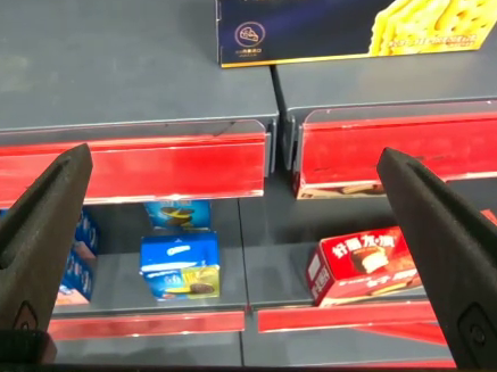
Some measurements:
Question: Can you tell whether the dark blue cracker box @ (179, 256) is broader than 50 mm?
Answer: yes

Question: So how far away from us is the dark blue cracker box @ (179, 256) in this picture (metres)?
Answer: It's 0.453 m away.

